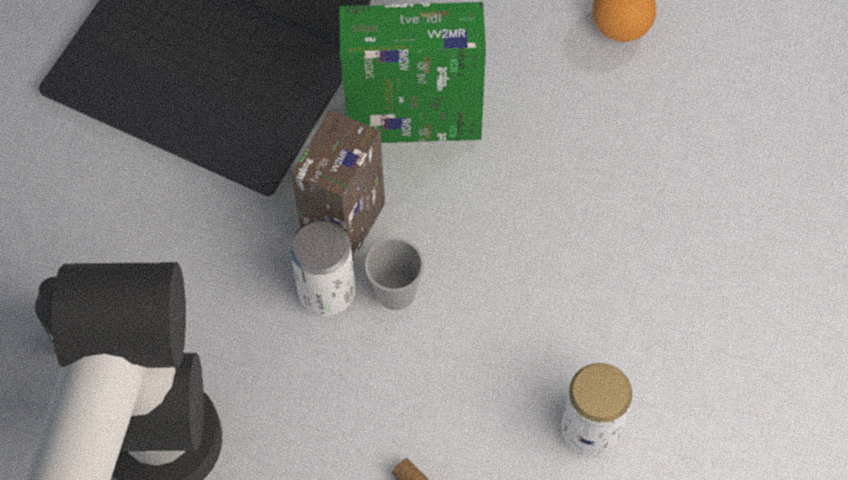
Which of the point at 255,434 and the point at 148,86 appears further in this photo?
the point at 148,86

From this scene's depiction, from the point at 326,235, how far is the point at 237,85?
0.306 metres

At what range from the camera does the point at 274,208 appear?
73.08 inches

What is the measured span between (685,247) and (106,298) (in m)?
0.707

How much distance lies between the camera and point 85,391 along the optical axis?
4.833 ft

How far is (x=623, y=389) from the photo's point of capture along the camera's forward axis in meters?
1.624

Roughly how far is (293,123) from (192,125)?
12.2cm

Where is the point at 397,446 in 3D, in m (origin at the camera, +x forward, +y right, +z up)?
(1.727, -0.029, -0.228)

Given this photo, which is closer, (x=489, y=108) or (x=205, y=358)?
(x=205, y=358)

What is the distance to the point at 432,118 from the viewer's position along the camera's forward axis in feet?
6.047

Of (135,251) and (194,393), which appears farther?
(135,251)

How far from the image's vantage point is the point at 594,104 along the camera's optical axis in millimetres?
1914

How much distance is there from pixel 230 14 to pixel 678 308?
665 mm

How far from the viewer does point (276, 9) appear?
6.396 ft

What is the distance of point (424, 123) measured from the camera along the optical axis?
1.853 meters

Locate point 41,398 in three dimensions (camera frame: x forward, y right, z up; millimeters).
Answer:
(1755, -428, -178)

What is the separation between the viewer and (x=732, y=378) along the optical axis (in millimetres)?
1758
